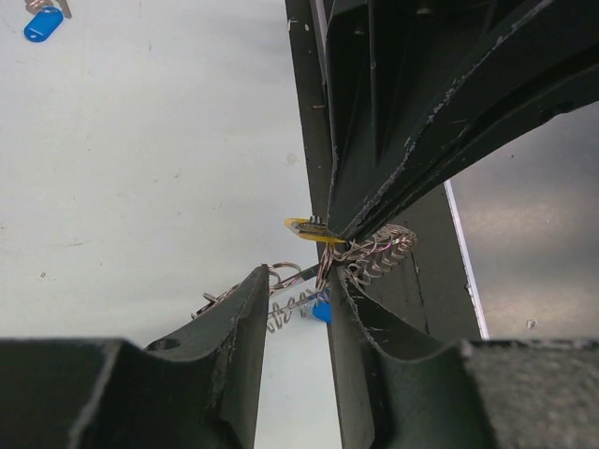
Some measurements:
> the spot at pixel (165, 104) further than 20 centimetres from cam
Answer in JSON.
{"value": true}
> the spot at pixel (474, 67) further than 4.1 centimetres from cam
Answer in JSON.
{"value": true}
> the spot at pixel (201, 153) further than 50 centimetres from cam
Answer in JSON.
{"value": false}
